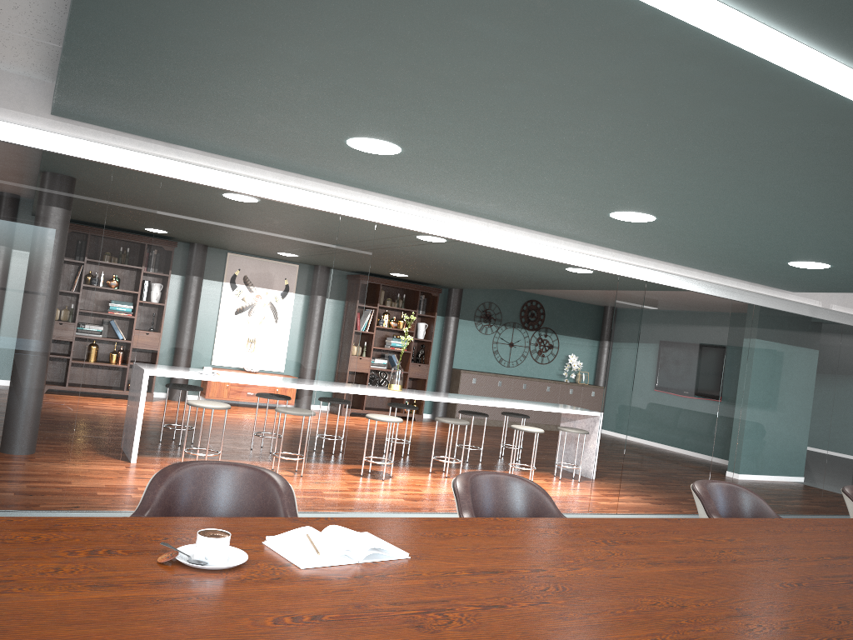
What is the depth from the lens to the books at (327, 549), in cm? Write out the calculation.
Opposite edges: (263, 542), (409, 557)
Real size across the line of sight ≈ 33.0 cm
Size in pixels = √((409 - 263)² + (557 - 542)²) = 147 px
Focal length ≈ 740 px
Depth = focal length × real size / size in pixels = 740 × 33.0 / 147 = 166.1 cm
